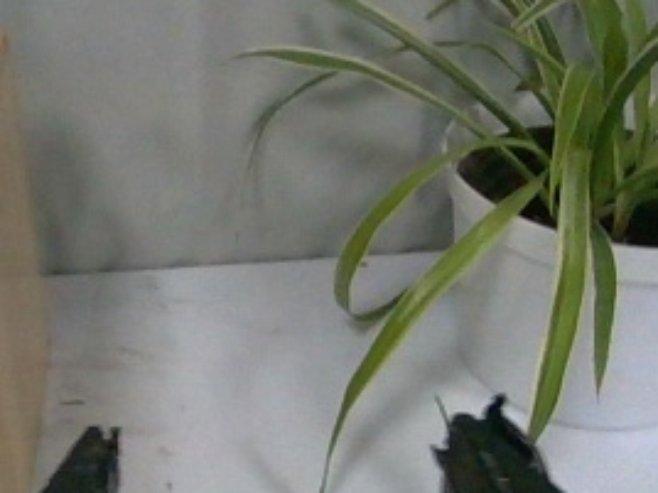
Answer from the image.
Prompt: Work out how far the surface at x=347, y=13 is from the camera's viewpoint. Report lengths in inches.
Response: roughly 22.8 inches

Prompt: Work out how far the surface at x=492, y=50 is from the camera's viewpoint. Report lengths in inches.
Response: roughly 22.5 inches

Prompt: Work out how far the surface at x=217, y=464 is from the camera's viewpoint. Report lengths in inches.
Response: roughly 20.7 inches

Prompt: Work out how far the surface at x=597, y=145 is from the camera's viewpoint. Report lengths in inches.
Response: roughly 20.7 inches

Prompt: Work out how far the surface at x=25, y=99 is from the camera's viewpoint. Report lengths in inches.
Response: roughly 22.6 inches

Prompt: Work out how far the surface at x=232, y=163 is from the camera's viewpoint. Report lengths in inches.
Response: roughly 24.8 inches

